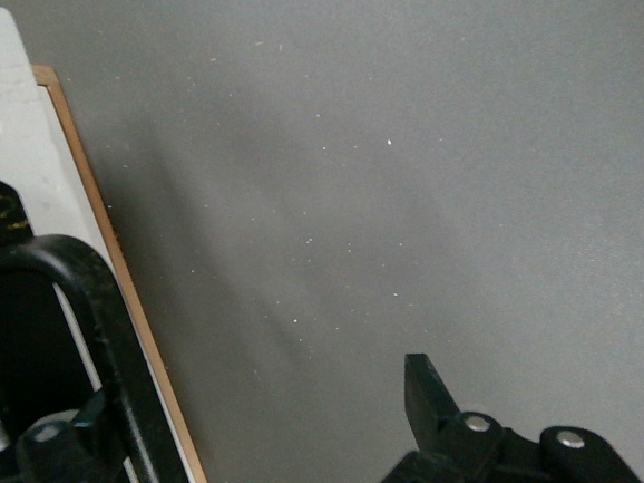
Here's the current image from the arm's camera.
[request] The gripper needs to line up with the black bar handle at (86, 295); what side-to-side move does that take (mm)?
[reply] 47 to the left
